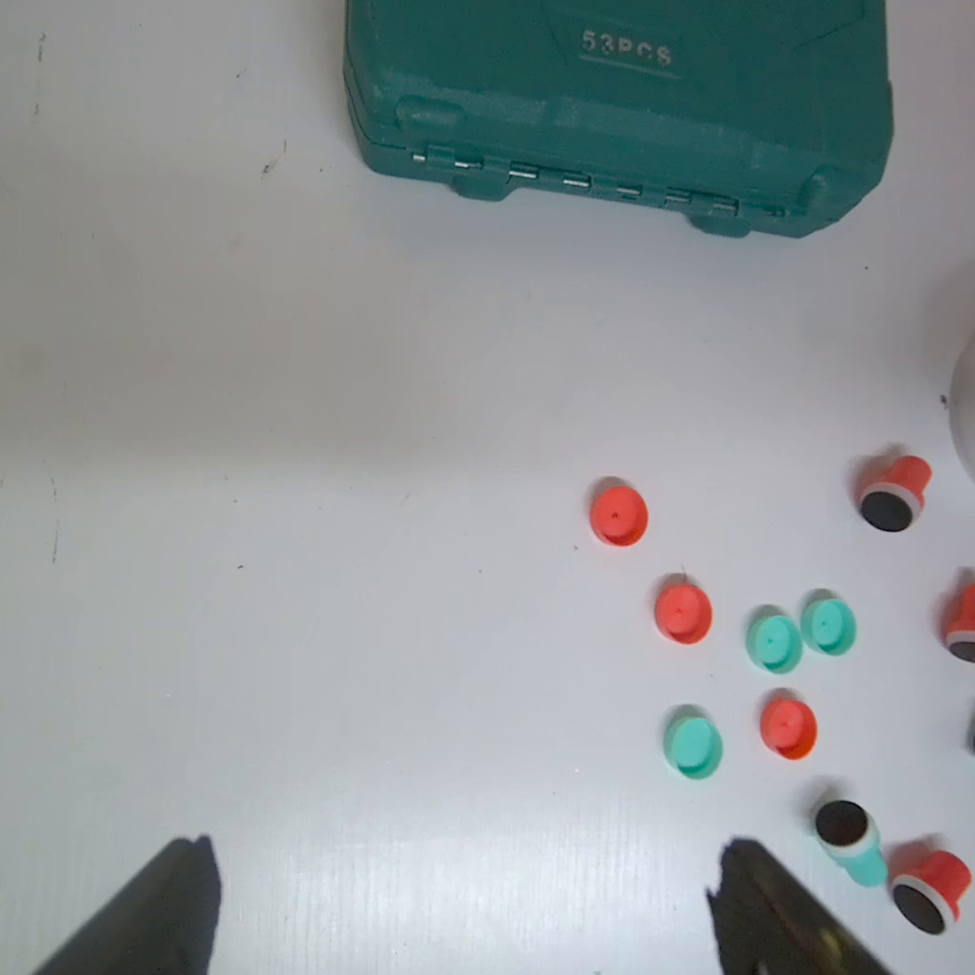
Question: How far must I translate sideways so my jaws align with the green cap @ (776, 647)? Answer in centimetres.
Answer: right by 15.3 centimetres

Question: How much left-right adjustment before the fingers are lined up with the red cap @ (621, 511)? Answer in centimetres.
Answer: right by 7.3 centimetres

Question: The red cap @ (621, 511) — how far ahead of the fingertips along the approach axis? Answer in centimetres.
Answer: 20.1 centimetres

